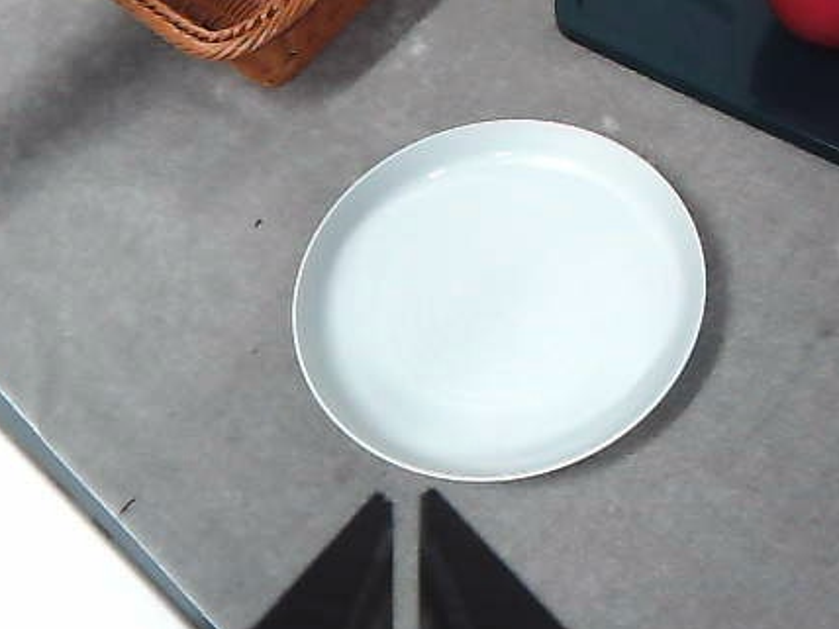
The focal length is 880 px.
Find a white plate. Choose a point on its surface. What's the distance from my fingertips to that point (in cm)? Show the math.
Where the fingertips would meet: at (408, 521), depth ≈ 12.3 cm
White plate: at (496, 312), depth ≈ 40.5 cm
Ahead = object depth - fingertip depth = 40.5 - 12.3 = 28.2 cm
Right of the fingertips ≈ 4.3 cm
Down from the fingertips ≈ -2.8 cm
Distance = √(ahead² + right² + down²) = √(28.2² + 4.3² + (-2.8)²) = 28.7 cm
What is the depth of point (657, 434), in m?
0.363
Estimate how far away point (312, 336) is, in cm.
41.2
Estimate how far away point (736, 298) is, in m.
0.383
